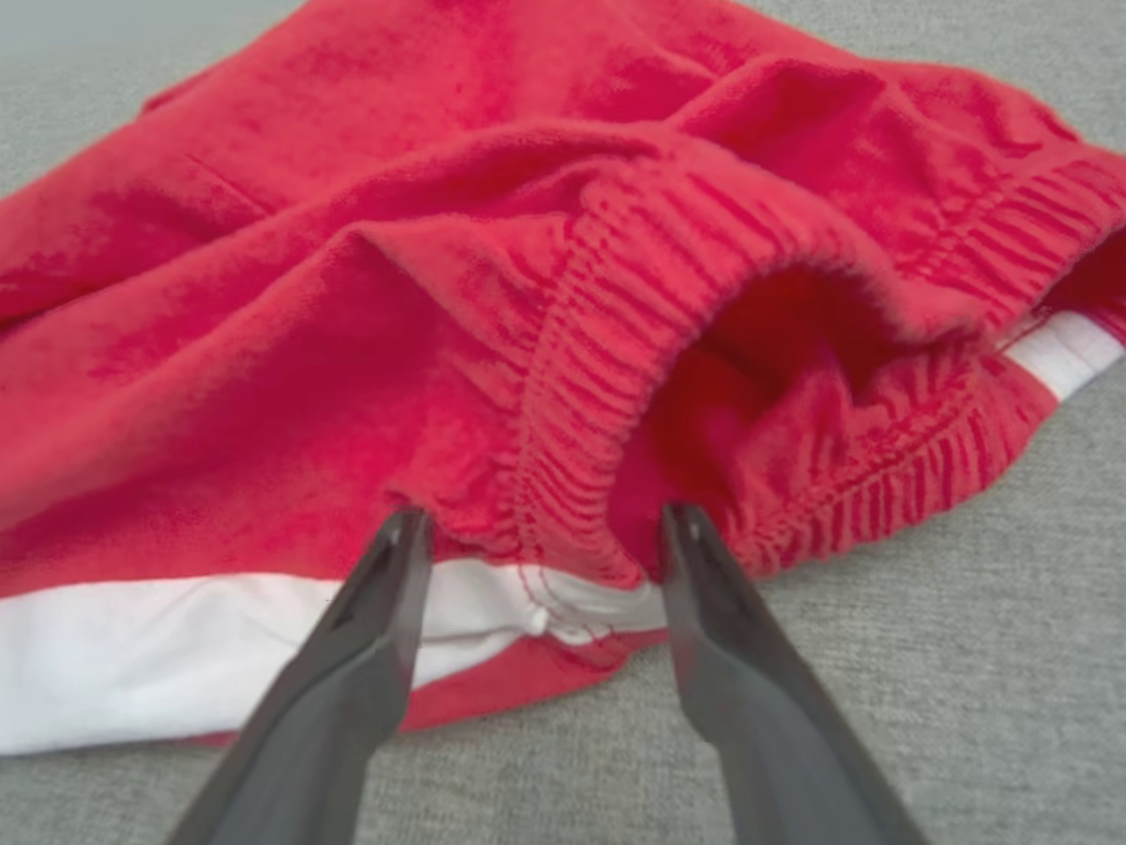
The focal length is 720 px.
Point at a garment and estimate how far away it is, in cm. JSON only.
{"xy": [546, 257], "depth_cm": 9.4}
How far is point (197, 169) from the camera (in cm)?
12.9
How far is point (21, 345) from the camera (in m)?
0.15
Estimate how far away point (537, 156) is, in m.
0.10
